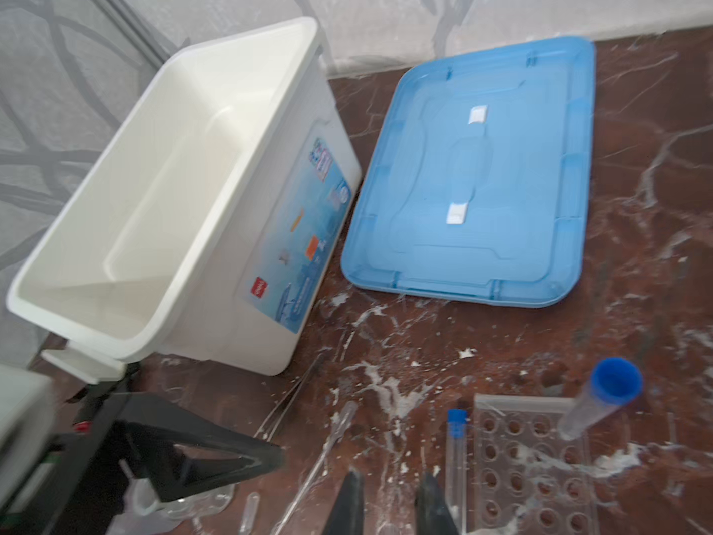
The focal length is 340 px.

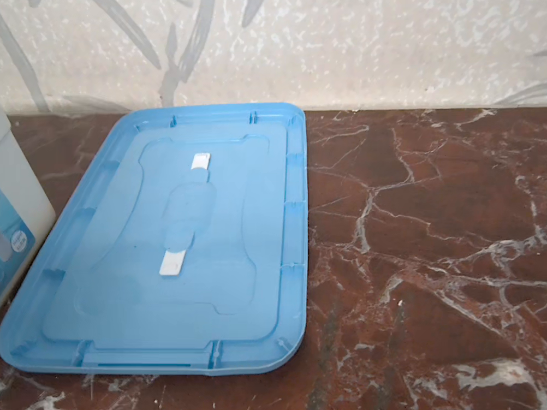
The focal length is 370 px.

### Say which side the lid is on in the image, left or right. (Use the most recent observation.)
Left.

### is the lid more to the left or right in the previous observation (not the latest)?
Right.

